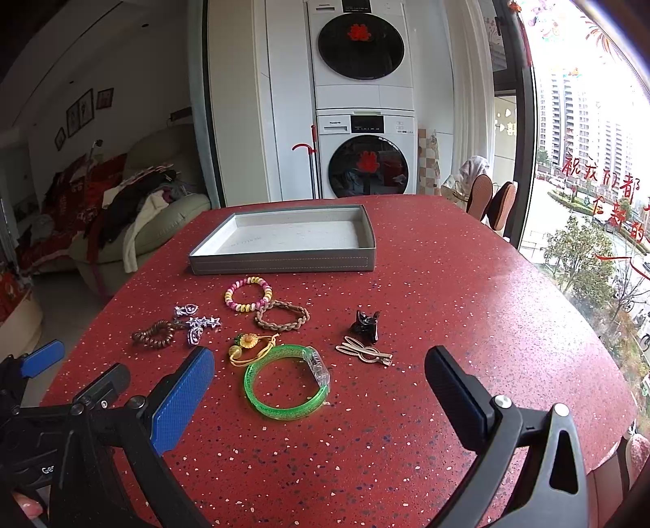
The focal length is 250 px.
Seen from the camera, the empty grey tray @ <284, 262> lies at a depth of 0.35 metres.
In this image, the depth of the beige clip @ <364, 351> is roughly 0.23 metres.
Looking at the red speckled table @ <467, 284> and the surface at <418, 374>, what sits nearer the lens is the surface at <418, 374>.
Along the camera's viewing axis, the surface at <186, 149> is 1.39 metres out.
The surface at <179, 271> appears at a camera distance of 0.40 metres.
The camera sees the surface at <331, 144> at a depth of 1.32 metres.
